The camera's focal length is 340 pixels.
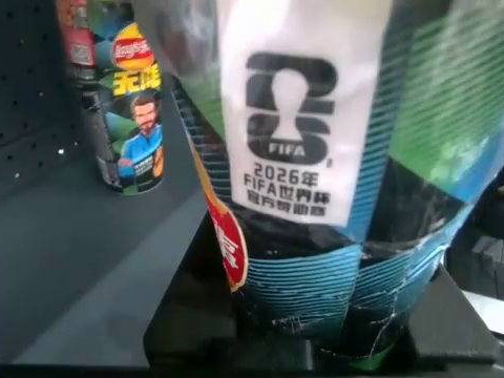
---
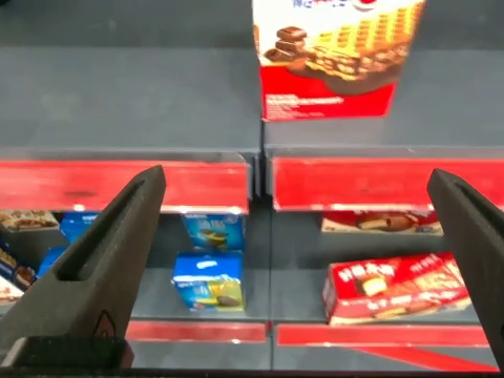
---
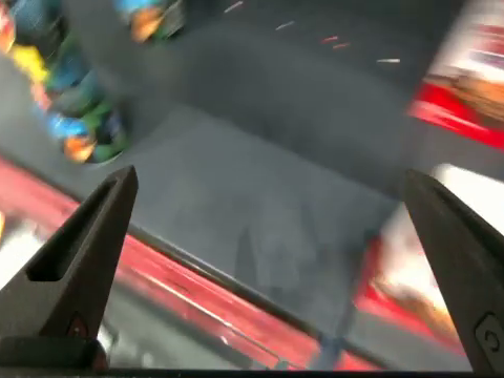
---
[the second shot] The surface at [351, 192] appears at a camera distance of 0.25 m.
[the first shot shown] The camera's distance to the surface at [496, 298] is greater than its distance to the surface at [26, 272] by 0.10 m.
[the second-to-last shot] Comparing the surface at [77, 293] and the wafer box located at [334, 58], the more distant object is the wafer box located at [334, 58].
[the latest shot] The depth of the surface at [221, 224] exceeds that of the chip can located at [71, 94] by 0.05 m.
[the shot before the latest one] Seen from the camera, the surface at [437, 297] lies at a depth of 0.49 m.
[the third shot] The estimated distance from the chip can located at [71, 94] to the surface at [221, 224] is 0.16 m.
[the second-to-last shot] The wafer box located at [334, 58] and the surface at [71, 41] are 0.27 m apart.
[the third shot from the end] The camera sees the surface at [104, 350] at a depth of 0.26 m.
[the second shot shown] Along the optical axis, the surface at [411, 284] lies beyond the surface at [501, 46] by 0.17 m.
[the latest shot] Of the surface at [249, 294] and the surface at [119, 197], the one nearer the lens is the surface at [119, 197].
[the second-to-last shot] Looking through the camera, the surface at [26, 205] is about 0.27 m away.
